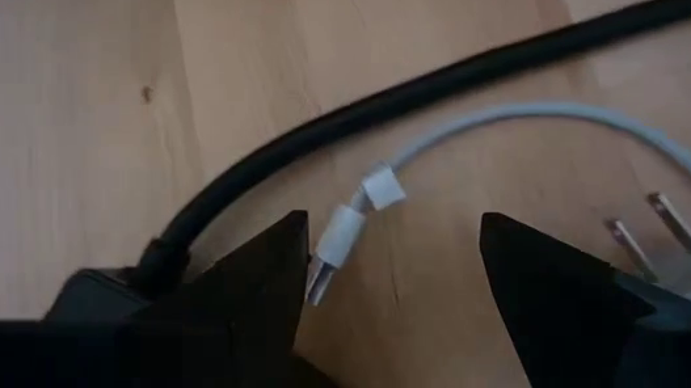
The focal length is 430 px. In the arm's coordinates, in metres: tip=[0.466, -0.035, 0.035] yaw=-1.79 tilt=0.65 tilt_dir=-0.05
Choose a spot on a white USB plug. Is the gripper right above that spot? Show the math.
White USB plug: at (333, 243)
Going straight down, the gripper lands at: (396, 240)
Gap right in the image: about -0.019 m
Gap up in the image: about -0.002 m
Image right, in the arm's axes = (cos(yaw), sin(yaw)) = (cos(-1.79), sin(-1.79)) = (-0.217, -0.976)
Image up, in the arm's axes = (-sin(yaw), cos(yaw)) = (0.976, -0.217)
Move = gap right * image right + gap up * image up = -0.019 * (-0.217, -0.976) + (-0.002) * (0.976, -0.217) = (0.002, 0.019) m
New position = tip + move = (0.466, -0.035) + (0.002, 0.019) = (0.468, -0.016) m
Length of the move = sqrt(0.002^2 + 0.019^2) = 0.019 m
Lined up (within 0.02 m)? 0.019 < 0.02, so yes
